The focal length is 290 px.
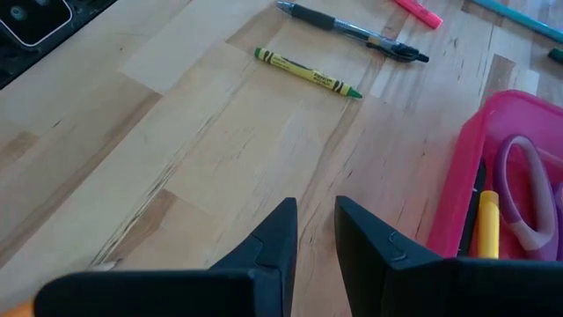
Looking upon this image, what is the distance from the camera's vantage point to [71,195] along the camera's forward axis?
0.565 feet

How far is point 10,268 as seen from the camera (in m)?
0.154

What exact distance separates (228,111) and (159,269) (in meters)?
0.113

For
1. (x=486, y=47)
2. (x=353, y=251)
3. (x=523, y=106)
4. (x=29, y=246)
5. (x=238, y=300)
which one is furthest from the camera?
(x=486, y=47)

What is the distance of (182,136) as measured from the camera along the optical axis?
19.6 cm

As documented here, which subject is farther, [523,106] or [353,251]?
[523,106]

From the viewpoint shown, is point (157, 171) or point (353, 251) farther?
point (157, 171)

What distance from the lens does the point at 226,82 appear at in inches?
8.61

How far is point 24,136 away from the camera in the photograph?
184 mm

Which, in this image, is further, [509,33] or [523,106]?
[509,33]

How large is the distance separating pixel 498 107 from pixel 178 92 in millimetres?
235

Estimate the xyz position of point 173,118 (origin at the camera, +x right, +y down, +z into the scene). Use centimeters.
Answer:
(-8.0, -3.0, 20.2)

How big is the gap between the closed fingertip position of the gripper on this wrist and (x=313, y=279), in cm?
7.9

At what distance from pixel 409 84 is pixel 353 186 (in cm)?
10.9

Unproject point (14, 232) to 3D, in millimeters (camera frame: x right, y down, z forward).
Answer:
(-155, 41, 161)

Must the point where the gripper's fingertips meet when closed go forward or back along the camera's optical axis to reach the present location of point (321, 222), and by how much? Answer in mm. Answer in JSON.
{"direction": "forward", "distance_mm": 74}

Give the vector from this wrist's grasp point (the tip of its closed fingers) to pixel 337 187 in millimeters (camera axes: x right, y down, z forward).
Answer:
(24, -1, 85)

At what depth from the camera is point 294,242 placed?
0.082 meters

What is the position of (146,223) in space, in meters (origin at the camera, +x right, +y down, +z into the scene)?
(-0.084, 0.037, 0.171)

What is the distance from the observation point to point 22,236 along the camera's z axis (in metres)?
0.161

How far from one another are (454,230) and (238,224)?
0.137 metres

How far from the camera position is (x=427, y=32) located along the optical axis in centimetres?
26.8

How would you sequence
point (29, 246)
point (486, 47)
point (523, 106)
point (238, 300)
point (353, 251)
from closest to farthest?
1. point (238, 300)
2. point (353, 251)
3. point (29, 246)
4. point (523, 106)
5. point (486, 47)

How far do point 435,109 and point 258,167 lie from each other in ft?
0.499

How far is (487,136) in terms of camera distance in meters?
0.217

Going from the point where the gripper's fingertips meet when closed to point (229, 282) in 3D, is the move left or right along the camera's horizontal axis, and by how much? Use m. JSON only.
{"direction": "left", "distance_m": 0.018}

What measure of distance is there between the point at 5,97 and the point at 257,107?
0.565 ft
